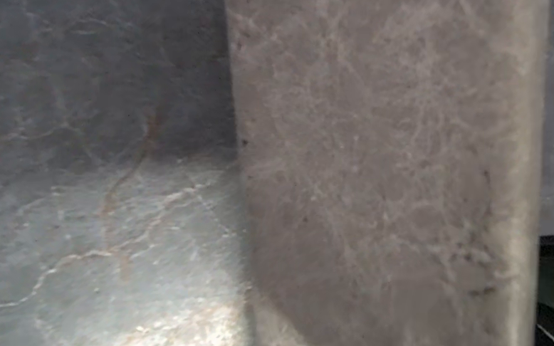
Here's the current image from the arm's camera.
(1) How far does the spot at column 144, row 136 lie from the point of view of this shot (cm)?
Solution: roughly 13.7 cm
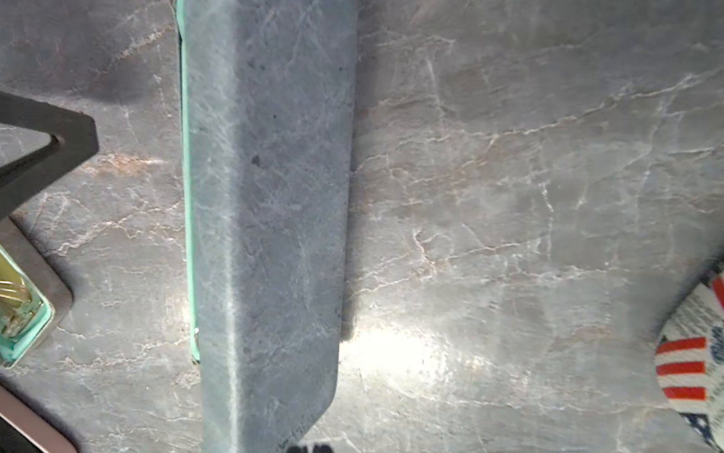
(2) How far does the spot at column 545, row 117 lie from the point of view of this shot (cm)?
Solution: roughly 17.3 cm
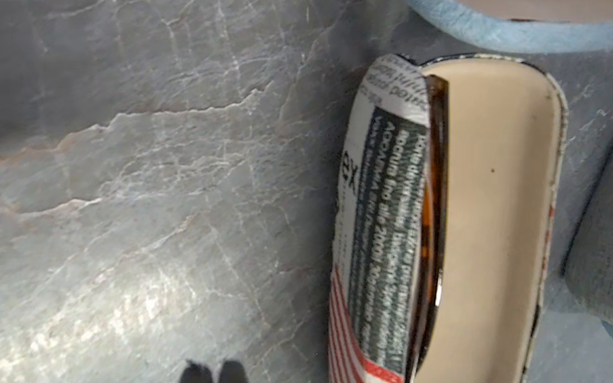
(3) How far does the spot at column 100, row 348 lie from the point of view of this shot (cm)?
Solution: roughly 14.8 cm
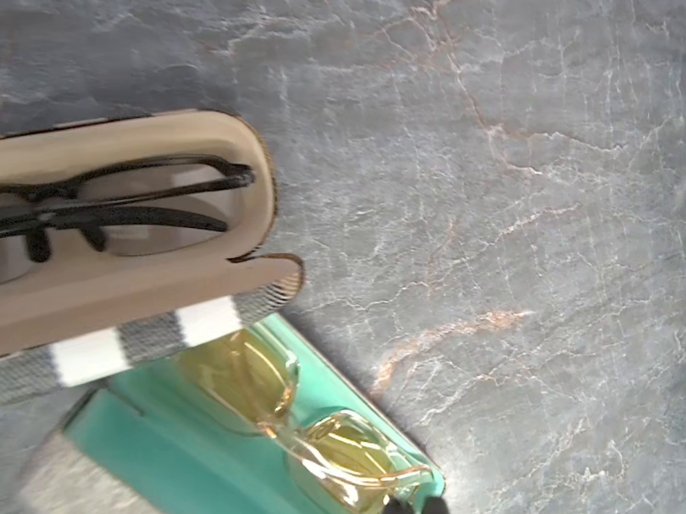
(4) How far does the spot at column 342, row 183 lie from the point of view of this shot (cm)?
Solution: roughly 23.5 cm
